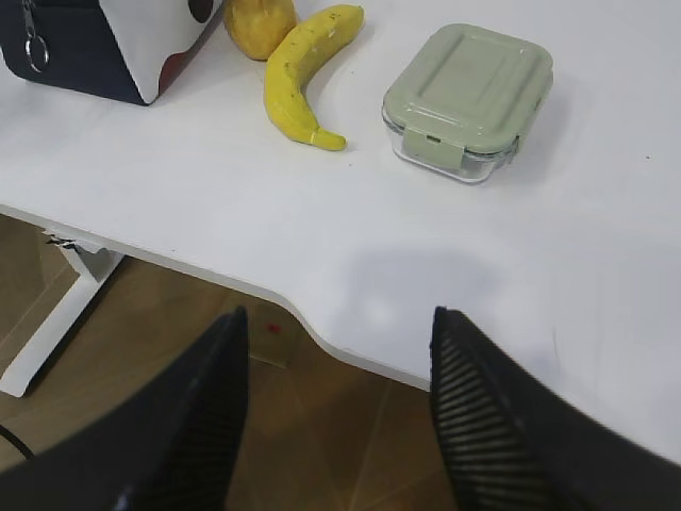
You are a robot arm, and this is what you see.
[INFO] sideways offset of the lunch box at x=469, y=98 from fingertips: Right by 10.2 centimeters
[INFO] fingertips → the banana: 37.9 centimeters
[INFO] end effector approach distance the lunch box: 29.0 centimeters
